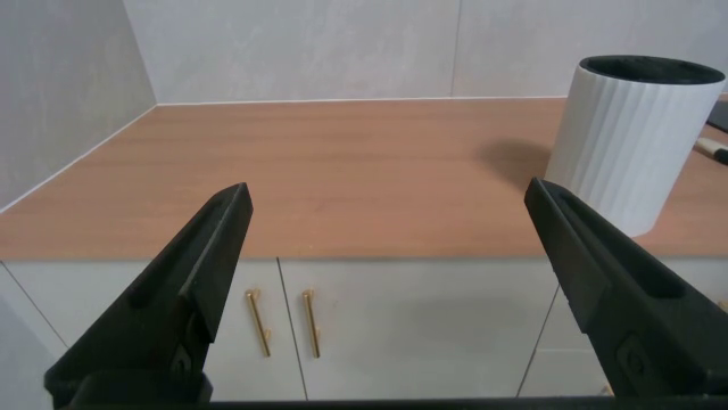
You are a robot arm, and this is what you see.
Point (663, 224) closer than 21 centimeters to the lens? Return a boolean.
false
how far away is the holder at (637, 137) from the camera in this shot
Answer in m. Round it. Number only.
0.41
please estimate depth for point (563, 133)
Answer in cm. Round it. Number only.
47
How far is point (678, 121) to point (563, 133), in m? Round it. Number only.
0.11
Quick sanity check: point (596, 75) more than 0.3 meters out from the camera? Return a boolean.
true
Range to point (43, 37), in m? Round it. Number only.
0.63
